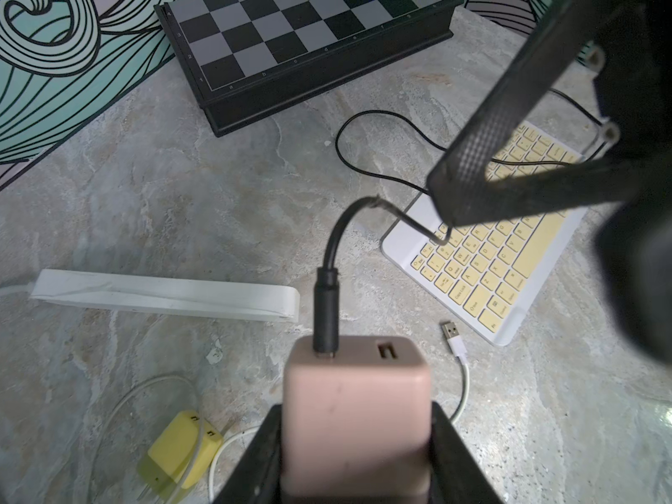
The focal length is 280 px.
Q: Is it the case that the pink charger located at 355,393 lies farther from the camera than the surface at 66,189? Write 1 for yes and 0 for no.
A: 0
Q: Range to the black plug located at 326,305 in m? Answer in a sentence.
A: The camera depth at the black plug located at 326,305 is 0.081 m.
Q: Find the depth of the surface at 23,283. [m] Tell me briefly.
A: The depth of the surface at 23,283 is 0.300 m.
